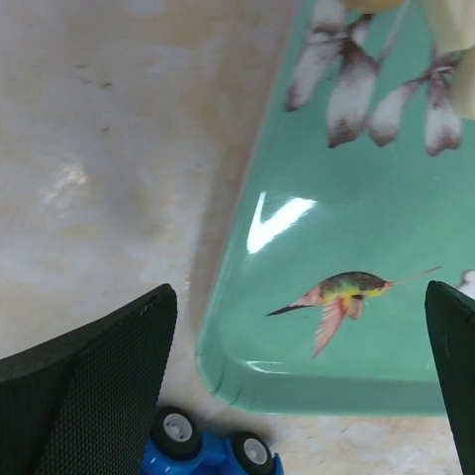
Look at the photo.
Question: In the camera's view, which direction should the gripper travel to reach the blue toy car at pixel (x=184, y=450), right or left? Answer in JSON.
Answer: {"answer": "left"}

Question: If someone wants the gripper to touch the blue toy car at pixel (x=184, y=450), which way, right or left, should they move it in the camera's view? Answer in JSON.
Answer: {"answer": "left"}

